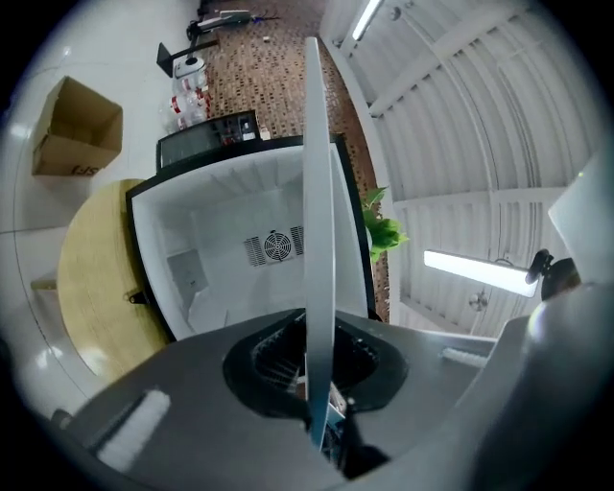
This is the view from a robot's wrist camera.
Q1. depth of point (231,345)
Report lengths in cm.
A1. 5.5

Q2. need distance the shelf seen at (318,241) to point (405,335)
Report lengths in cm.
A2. 6.9

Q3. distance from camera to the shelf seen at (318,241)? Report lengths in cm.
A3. 7.4

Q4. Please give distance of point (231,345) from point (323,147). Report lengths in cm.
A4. 11.7

